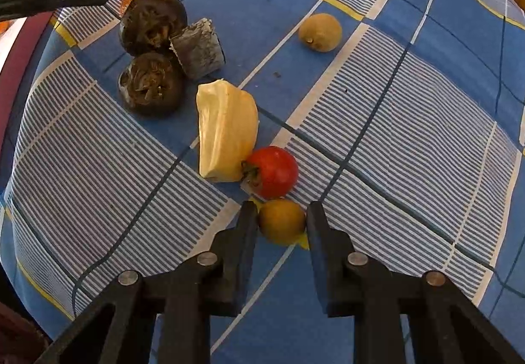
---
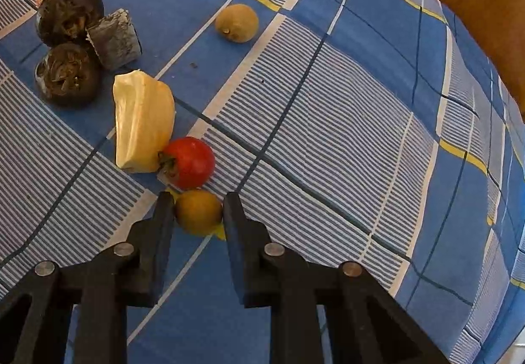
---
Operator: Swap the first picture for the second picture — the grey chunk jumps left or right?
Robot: left
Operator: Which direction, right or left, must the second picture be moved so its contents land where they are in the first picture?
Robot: right
